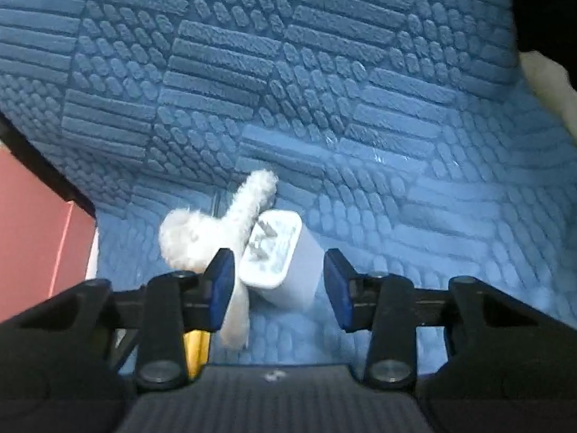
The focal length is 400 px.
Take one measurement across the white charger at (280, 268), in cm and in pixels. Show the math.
Actual size ≈ 4.8 cm
Opposite edges: (268, 300), (301, 218)
Size in pixels = √((301 − 268)² + (300 − 218)²) = 88 px
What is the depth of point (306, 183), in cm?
26.7
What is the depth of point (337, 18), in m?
0.218
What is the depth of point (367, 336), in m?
0.195
